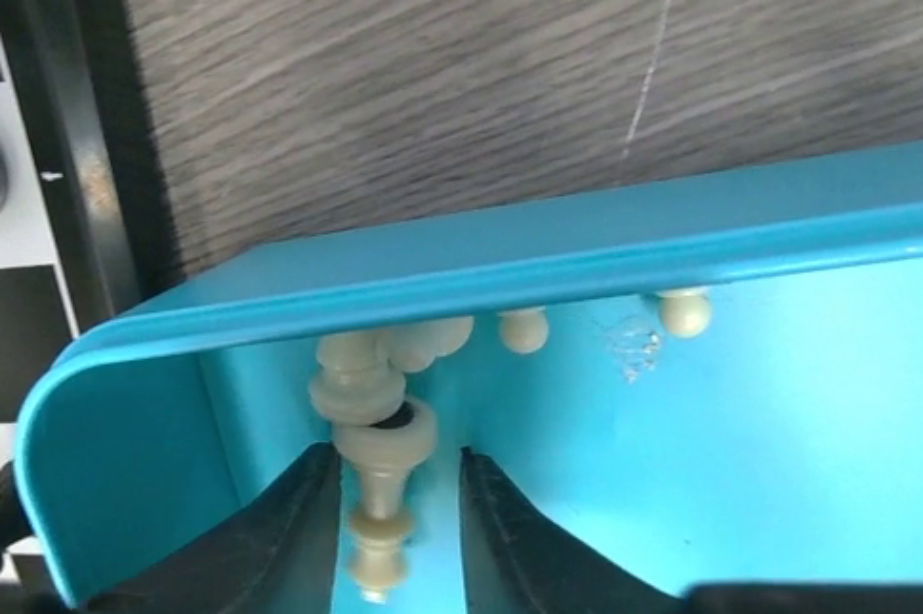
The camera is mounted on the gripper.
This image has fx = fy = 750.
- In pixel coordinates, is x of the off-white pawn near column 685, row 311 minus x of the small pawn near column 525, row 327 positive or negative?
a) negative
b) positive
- b
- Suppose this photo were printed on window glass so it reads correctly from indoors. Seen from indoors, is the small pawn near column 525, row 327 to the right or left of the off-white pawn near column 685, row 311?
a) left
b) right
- a
